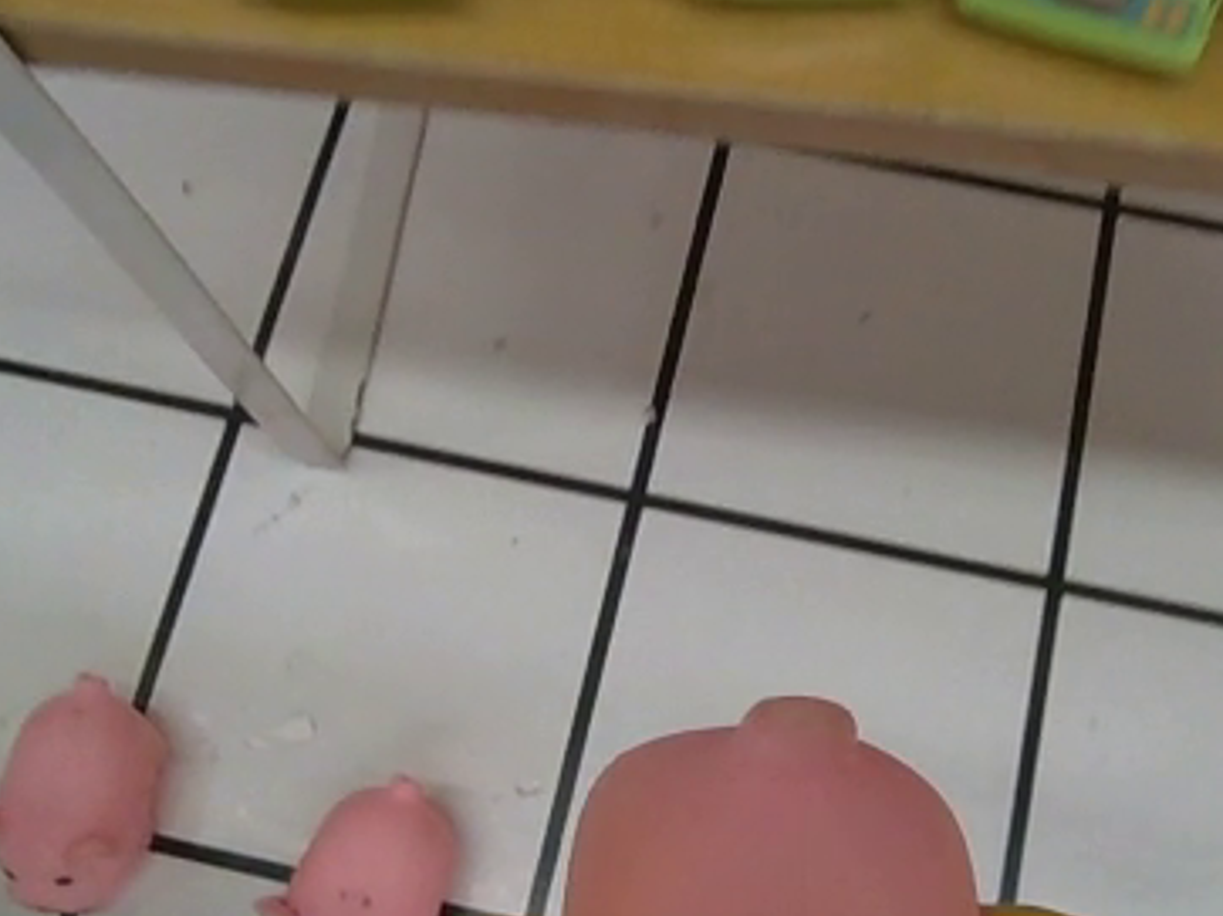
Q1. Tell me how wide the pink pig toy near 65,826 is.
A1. That'd be about 3.4 cm.

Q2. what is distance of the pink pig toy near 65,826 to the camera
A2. 27.1 cm from the camera.

